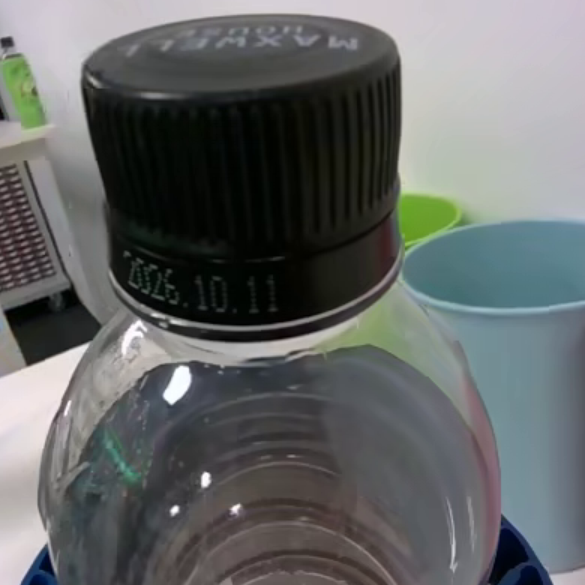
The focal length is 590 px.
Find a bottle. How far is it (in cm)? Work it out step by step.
Location: (15, 72)
Edge pixels: (7, 86), (33, 78)
Size in the image = √((33 − 7)² + (86 − 78)²) = 27 px
Actual size ≈ 5.9 cm
Distance from the camera = focal length × actual size / size in the image = 590 × 5.9 / 27 = 128.9 cm
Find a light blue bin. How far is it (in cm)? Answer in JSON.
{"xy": [528, 320], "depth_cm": 34.0}
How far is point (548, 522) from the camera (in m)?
0.412
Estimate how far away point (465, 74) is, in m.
0.495
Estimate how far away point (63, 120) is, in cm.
191.8
